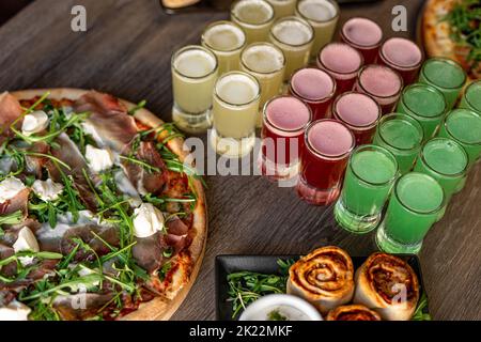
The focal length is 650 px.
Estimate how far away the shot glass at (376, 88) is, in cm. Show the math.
Endpoints: (359, 73), (398, 98)
Physical span ≈ 4.8 cm
Apparent span = √((398 - 359)² + (98 - 73)²) = 46 px
Depth = focal length × physical span / apparent span = 650 × 4.8 / 46 = 67.8 cm
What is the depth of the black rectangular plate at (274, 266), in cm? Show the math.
Endpoints: (214, 289), (425, 290)
Physical span ≈ 18.6 cm
Apparent span = √((425 - 214)² + (290 - 289)²) = 211 px
Depth = focal length × physical span / apparent span = 650 × 18.6 / 211 = 57.3 cm
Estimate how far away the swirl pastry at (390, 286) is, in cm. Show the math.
Endpoints: (387, 253), (387, 320)
Physical span ≈ 5.4 cm
Apparent span = 320 - 253 = 67 px
Depth = focal length × physical span / apparent span = 650 × 5.4 / 67 = 52.4 cm
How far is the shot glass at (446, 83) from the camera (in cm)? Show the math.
Endpoints: (423, 63), (459, 97)
Physical span ≈ 5.0 cm
Apparent span = √((459 - 423)² + (97 - 63)²) = 50 px
Depth = focal length × physical span / apparent span = 650 × 5.0 / 50 = 65.0 cm
